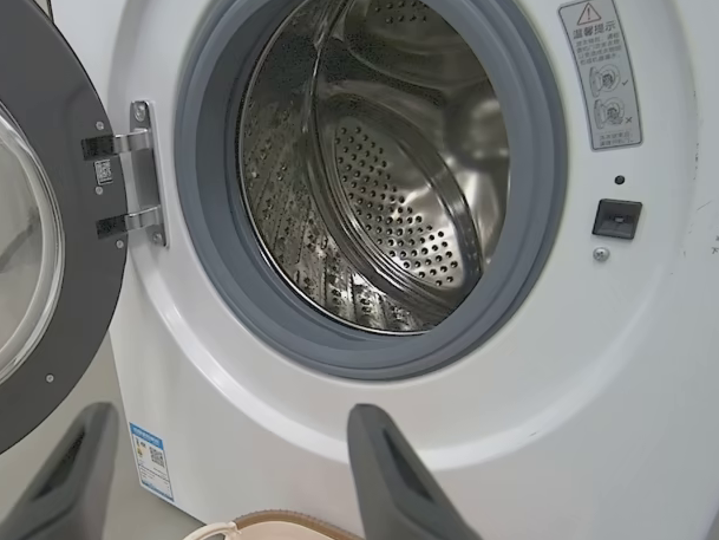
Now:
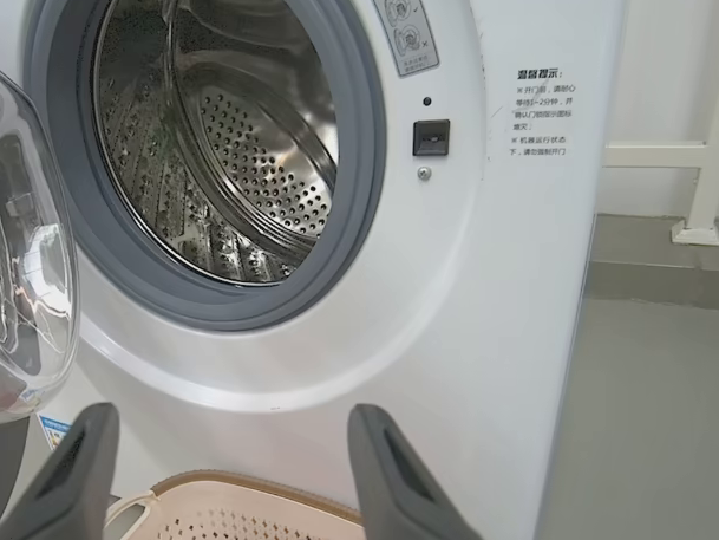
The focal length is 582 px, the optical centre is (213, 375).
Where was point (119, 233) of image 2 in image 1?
[243, 258]
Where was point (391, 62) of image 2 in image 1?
[585, 133]
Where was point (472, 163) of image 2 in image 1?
[661, 253]
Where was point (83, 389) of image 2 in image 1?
[179, 406]
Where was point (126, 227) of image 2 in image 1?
[249, 251]
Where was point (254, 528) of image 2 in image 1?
out of view
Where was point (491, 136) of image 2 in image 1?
[692, 230]
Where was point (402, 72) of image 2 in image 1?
[595, 145]
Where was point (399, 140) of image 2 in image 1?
[579, 214]
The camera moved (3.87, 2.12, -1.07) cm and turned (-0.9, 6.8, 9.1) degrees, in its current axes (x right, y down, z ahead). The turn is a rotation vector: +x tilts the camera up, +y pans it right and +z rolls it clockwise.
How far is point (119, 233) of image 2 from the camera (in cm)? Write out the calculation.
Same point in image 1: (243, 258)
Lens distortion: small
Without the rotation = (243, 258) rotated by (0.9, -6.8, -9.1) degrees = (154, 250)
Disparity in x = 154 − 119 = 35 px
Pixels from centre = 154 − 213 = -59 px
Depth = (focal length × move right − pixels from centre × move ahead) ÷ disparity = (582 × 3.87 − (-59) × (-1.07)) ÷ 35 = (2252.34 − 63.13) ÷ 35 = 2189.21 ÷ 35 = 62.5 cm
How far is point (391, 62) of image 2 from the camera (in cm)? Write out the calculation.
Same point in image 1: (585, 133)
Lens distortion: too large to triangulate
Depth ≈ 36.2 cm
